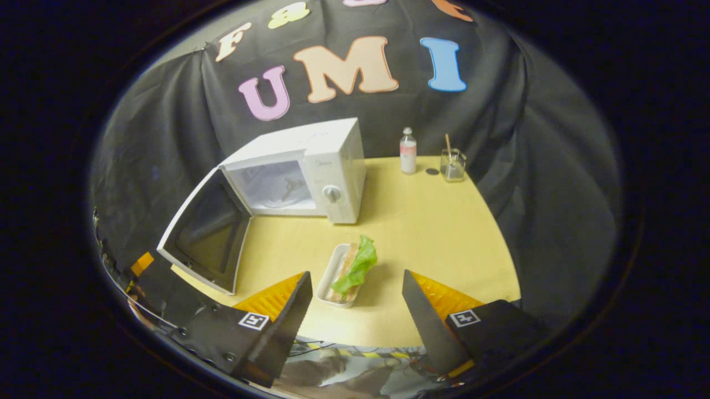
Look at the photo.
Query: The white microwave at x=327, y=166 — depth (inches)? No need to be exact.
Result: 14 inches.
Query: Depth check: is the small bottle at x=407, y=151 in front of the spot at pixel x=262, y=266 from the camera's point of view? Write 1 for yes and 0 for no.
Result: 0
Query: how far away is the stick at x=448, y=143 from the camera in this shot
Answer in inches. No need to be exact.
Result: 22 inches.
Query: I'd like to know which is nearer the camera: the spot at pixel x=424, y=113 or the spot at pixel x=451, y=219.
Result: The spot at pixel x=451, y=219.
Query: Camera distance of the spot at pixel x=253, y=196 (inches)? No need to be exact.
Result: 22 inches.
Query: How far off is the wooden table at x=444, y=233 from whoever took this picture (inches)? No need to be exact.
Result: 16 inches.
